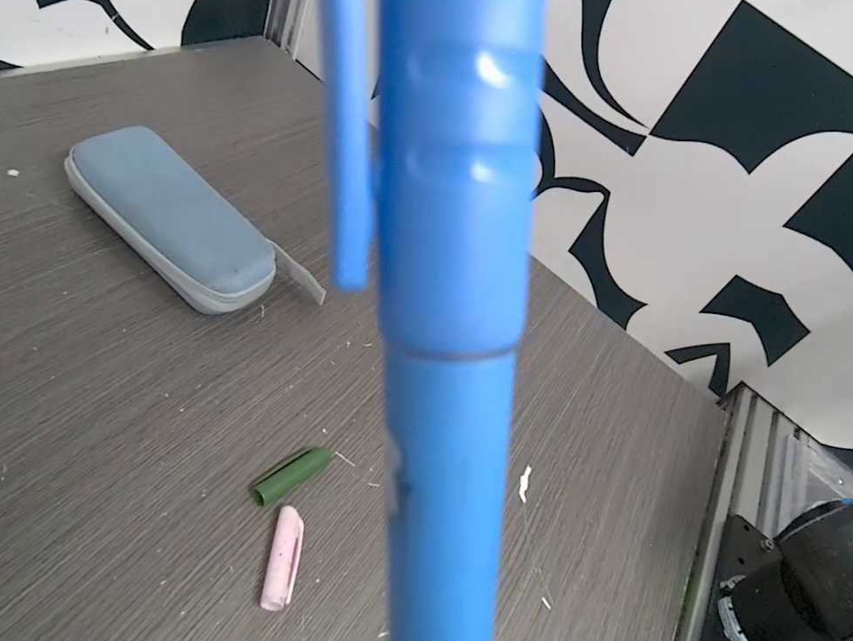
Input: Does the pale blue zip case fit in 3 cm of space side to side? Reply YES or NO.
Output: NO.
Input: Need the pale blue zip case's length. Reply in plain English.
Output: The longest measurement of the pale blue zip case is around 17.7 cm.
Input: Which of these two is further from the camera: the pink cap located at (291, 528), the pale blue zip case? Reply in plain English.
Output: Of the pink cap located at (291, 528) and the pale blue zip case, the more remote from the camera is the pale blue zip case.
